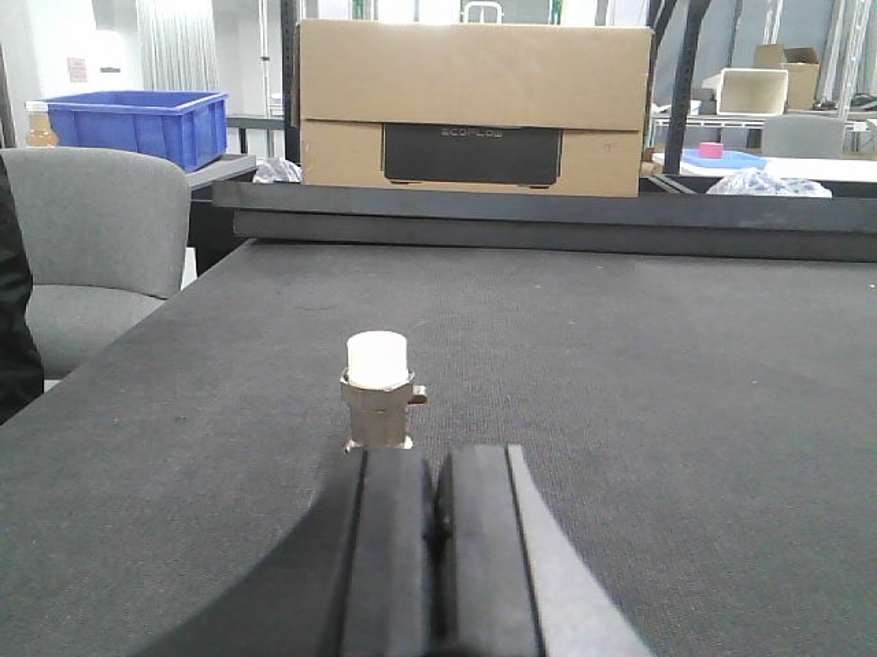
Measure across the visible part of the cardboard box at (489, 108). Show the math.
Physical size ≈ 44.0 cm
Edges: (301, 104), (645, 112)
Apparent size = √((645 - 301)² + (112 - 104)²) = 344 px
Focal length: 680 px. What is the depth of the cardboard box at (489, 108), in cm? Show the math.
Distance = focal length × physical size / apparent size = 680 × 44.0 / 344 = 87.0 cm
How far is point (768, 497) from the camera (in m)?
0.40
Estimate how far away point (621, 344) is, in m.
0.61
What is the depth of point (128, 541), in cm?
35.6
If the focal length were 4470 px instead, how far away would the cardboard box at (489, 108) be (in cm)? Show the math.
Distance = focal length × physical size / apparent size = 4470 × 44.0 / 344 = 571.7 cm
